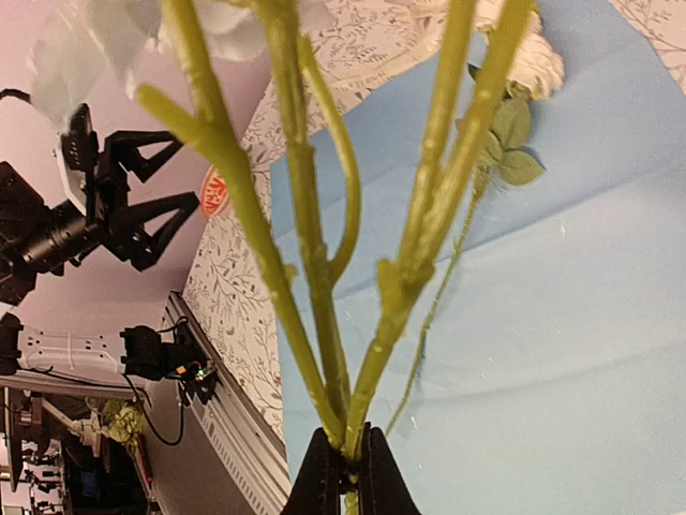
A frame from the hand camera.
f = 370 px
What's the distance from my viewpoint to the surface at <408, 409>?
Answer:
around 33.6 centimetres
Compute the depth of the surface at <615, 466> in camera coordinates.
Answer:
around 19.6 centimetres
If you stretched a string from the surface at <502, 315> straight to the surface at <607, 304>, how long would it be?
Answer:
around 9.4 centimetres
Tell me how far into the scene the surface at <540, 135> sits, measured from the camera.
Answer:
around 30.0 centimetres
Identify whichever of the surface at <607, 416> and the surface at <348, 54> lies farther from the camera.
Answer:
the surface at <348, 54>
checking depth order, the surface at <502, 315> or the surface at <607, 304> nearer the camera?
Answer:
the surface at <607, 304>
